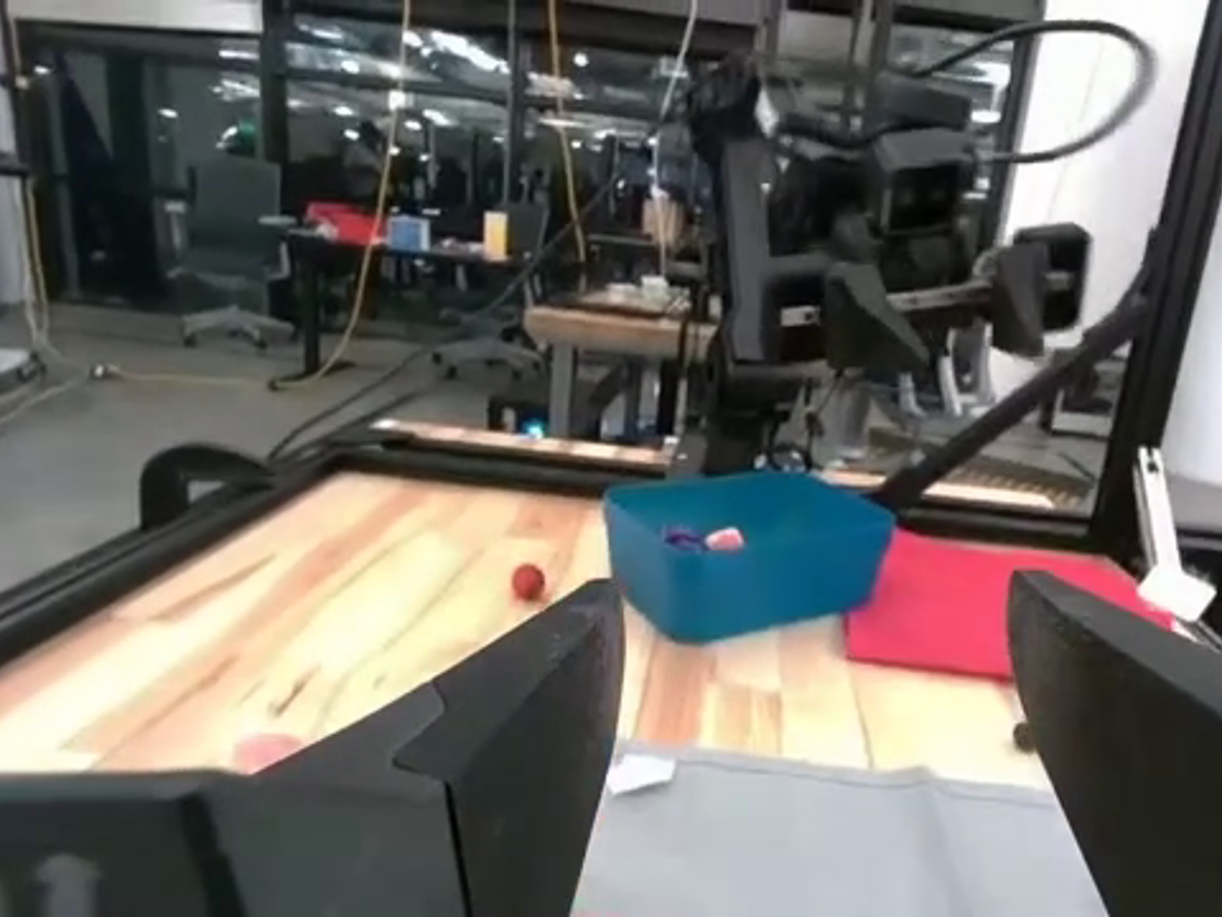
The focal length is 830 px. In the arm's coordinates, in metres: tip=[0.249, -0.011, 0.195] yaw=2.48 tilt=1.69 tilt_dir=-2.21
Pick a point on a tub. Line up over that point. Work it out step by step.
Tub: at (749, 561)
Going straight down, the gripper lands: below the image
Gap right in the image ~ 0.013 m
Gap up in the image ~ 0.402 m
Image right, in the arm's axes = (cos(yaw), sin(yaw)) = (cos(2.48), sin(2.48)) = (-0.789, 0.614)
Image up, in the arm's axes = (-sin(yaw), cos(yaw)) = (-0.614, -0.789)
Move = gap right * image right + gap up * image up = 0.013 * (-0.789, 0.614) + 0.402 * (-0.614, -0.789) = (-0.257, -0.309) m
Goal = tip + move = (0.249, -0.011) + (-0.257, -0.309) = (-0.008, -0.320) m
Distance to move = sqrt((-0.257)**2 + (-0.309)**2) = 0.402 m
Lined up before the move (within 0.02 m)? 0.402 >= 0.02, so no
